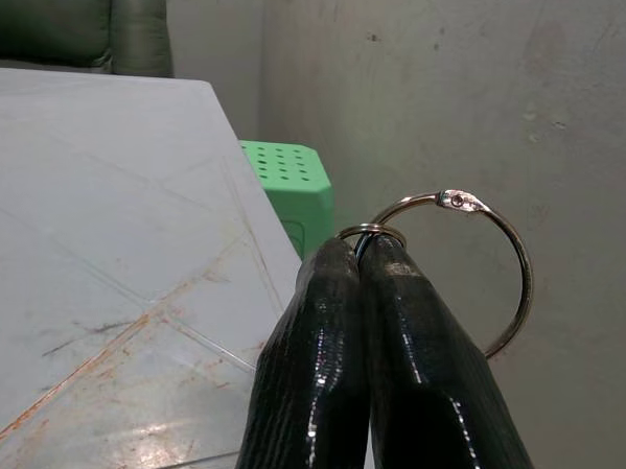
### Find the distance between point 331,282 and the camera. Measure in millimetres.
76 millimetres.

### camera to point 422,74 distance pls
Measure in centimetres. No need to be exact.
67 centimetres from the camera.

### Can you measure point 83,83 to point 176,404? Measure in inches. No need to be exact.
The distance is about 31 inches.

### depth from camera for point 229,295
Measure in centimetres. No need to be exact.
It's 26 centimetres away.

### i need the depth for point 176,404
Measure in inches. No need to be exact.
Estimated at 8 inches.

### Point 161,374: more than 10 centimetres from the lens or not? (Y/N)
Y

